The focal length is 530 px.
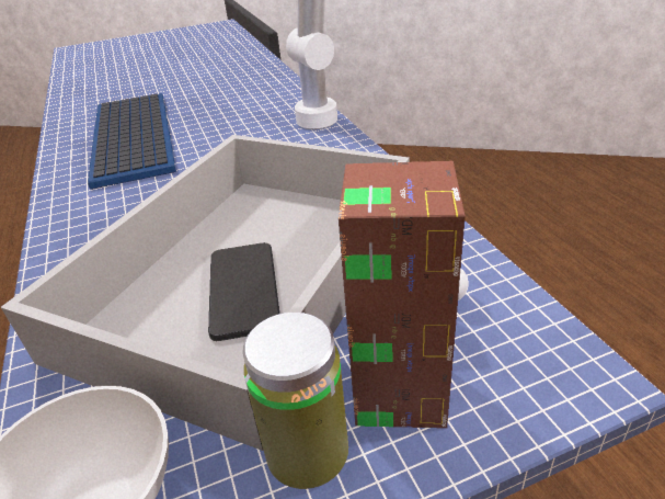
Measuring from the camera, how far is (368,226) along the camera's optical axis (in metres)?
0.32

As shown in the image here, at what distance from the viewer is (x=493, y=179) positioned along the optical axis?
2.57 meters

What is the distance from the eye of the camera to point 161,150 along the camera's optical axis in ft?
2.83

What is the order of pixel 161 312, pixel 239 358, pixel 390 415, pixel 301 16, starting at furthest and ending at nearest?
pixel 301 16
pixel 161 312
pixel 239 358
pixel 390 415

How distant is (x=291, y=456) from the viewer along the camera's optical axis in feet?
1.20

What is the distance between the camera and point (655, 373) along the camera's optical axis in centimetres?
157.3

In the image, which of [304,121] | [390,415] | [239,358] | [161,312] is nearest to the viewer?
[390,415]

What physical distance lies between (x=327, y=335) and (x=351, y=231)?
7.4 cm

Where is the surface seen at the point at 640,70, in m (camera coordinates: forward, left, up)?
(2.416, -1.420, 0.823)

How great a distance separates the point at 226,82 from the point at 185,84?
0.303 feet

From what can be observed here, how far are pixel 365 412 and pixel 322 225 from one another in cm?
30.1

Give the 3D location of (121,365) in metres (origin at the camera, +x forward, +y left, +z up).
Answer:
(0.442, 0.176, -0.097)

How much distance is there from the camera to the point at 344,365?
48.8 cm

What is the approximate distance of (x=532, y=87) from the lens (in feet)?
8.48

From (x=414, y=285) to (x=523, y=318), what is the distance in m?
0.23

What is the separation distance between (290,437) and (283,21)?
271.4 centimetres

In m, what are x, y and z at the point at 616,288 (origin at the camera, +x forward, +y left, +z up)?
(1.880, -1.016, -0.141)

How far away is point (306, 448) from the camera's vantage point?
1.178 feet

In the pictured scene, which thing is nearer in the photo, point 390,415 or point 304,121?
point 390,415

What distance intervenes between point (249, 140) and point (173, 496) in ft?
1.54

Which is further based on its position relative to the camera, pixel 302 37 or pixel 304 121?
pixel 304 121

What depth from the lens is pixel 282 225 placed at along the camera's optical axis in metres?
0.68
